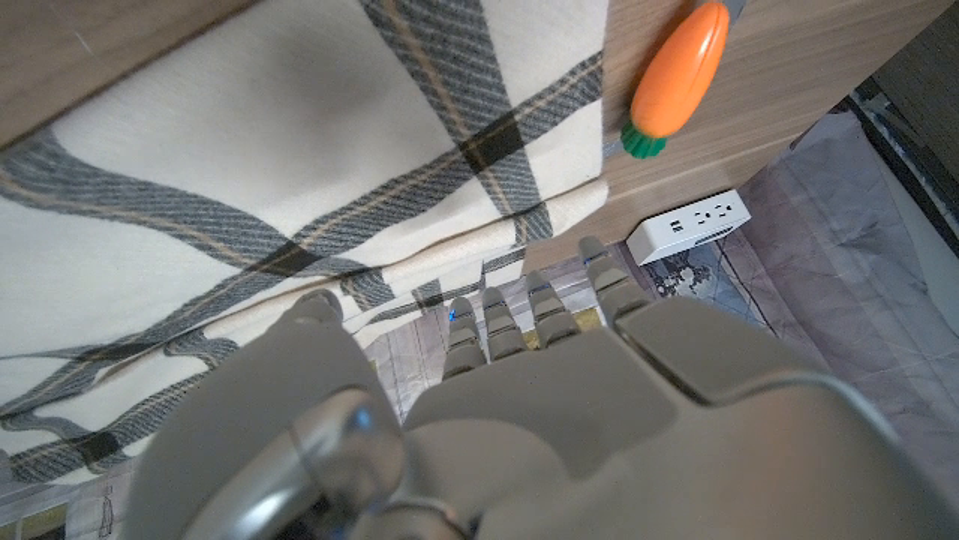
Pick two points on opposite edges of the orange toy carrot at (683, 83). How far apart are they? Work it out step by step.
Physical size ≈ 3.4 cm
Endpoints: (651, 62), (702, 96)
Size in the image = √((702 − 651)² + (96 − 62)²) = 61 px
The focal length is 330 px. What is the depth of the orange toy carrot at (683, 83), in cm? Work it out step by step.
Distance from the camera = focal length × physical size ÷ size in the image = 330 × 3.4 ÷ 61 = 18.4 cm
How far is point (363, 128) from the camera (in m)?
0.176
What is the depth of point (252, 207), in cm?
20.0
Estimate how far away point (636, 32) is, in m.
0.178
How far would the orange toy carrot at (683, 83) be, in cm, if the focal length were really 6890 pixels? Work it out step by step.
Distance from the camera = focal length × physical size ÷ size in the image = 6890 × 3.4 ÷ 61 = 384.0 cm
